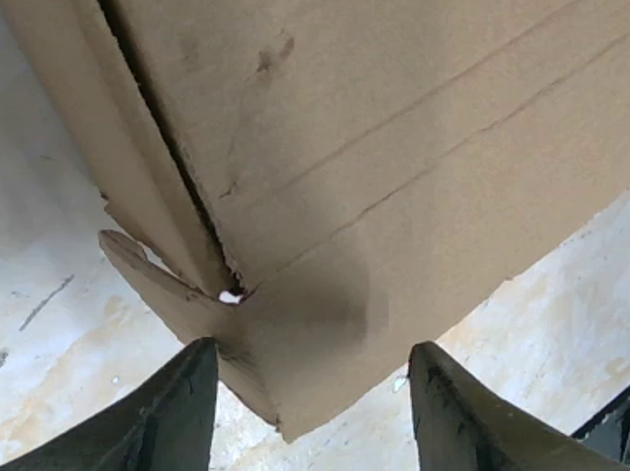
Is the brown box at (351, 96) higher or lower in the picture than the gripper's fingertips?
Higher.
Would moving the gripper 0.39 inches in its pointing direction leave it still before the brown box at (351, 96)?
Yes.
